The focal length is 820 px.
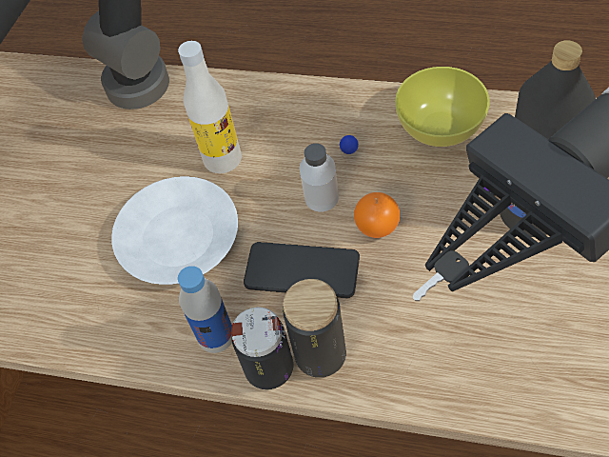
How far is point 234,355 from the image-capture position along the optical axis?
1.08 meters

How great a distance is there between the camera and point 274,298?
1.12m

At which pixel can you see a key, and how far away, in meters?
(444,271), 0.711 meters

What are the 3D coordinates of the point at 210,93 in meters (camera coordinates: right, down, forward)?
(-0.128, -0.184, 1.117)

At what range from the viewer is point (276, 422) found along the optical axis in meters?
1.69

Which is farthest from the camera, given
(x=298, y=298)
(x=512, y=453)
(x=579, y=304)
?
(x=512, y=453)

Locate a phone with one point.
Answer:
(299, 265)

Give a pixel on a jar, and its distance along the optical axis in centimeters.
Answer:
[262,347], 95.3 centimeters

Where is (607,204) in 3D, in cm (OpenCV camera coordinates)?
(24.9, -2.0, 67.3)

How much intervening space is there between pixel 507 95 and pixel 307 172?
367mm

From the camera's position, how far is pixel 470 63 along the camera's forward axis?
2.18m

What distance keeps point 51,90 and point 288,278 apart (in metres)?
0.56

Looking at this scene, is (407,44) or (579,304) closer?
(579,304)

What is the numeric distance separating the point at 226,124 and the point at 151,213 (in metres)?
0.17

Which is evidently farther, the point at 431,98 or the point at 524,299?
the point at 431,98

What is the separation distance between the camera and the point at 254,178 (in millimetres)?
1233

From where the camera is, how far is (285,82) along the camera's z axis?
1.33 m

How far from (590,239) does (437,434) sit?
432 mm

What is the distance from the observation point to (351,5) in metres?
2.35

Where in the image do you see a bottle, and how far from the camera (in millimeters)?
(205,310), 988 millimeters

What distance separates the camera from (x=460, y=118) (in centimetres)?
124.9
